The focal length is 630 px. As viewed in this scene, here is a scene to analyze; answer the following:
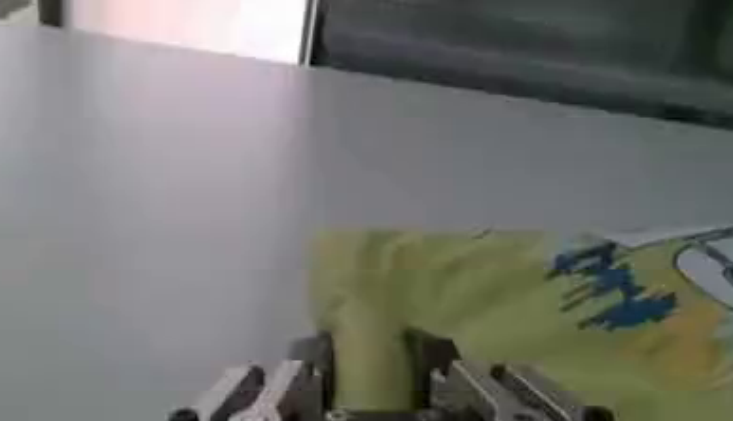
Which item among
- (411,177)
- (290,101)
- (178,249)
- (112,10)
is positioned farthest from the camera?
(112,10)

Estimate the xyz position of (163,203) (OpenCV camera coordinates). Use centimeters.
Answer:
(-10.1, -0.3, 30.7)

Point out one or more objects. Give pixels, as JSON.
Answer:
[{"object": "T-shirt", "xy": [635, 357]}]

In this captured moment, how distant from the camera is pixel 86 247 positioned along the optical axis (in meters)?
0.260

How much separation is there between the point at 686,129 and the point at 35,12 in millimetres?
1628

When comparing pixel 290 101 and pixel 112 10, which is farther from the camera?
pixel 112 10

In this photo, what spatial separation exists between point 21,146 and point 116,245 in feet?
0.393

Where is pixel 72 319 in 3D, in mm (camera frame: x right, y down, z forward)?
(-105, 39, 219)

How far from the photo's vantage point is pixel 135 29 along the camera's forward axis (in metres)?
1.660

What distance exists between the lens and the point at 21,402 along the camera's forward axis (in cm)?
18.1

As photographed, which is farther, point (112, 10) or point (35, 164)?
point (112, 10)

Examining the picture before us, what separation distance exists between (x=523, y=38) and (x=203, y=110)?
1046 mm

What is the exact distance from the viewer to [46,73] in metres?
0.453

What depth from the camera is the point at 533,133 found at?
53.7cm

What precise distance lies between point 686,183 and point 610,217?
0.434 feet

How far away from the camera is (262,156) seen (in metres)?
0.384

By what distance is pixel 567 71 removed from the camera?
3.877ft

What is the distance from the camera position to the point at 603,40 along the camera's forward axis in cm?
149.8
